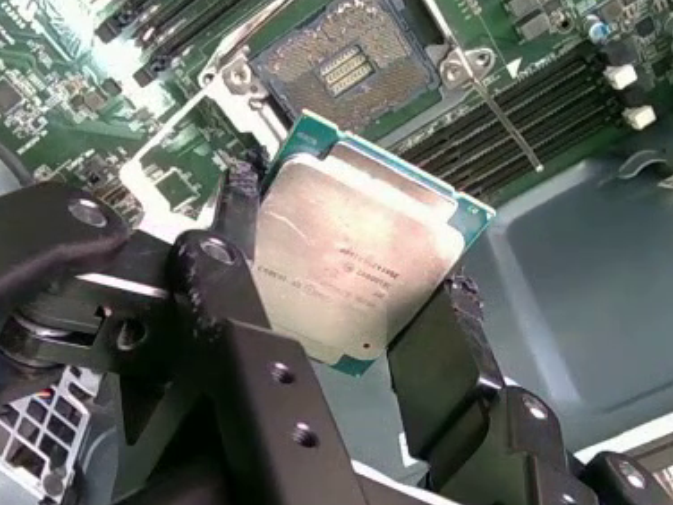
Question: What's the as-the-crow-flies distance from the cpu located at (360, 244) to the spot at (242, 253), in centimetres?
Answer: 3.5

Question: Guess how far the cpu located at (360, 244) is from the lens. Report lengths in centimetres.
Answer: 14.6

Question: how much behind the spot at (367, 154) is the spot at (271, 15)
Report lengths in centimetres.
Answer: 13.3

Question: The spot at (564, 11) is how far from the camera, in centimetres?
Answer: 28.2

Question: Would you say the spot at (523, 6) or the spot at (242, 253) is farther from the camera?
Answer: spot at (523, 6)

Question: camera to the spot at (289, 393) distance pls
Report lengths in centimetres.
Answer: 8.3

